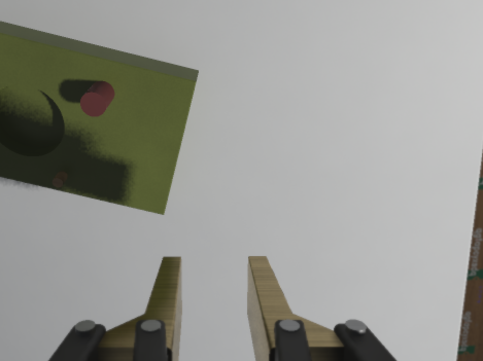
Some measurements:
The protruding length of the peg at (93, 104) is 15 mm.
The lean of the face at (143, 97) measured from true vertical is 90 degrees.
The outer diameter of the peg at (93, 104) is 10 mm.
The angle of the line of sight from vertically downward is 30 degrees.
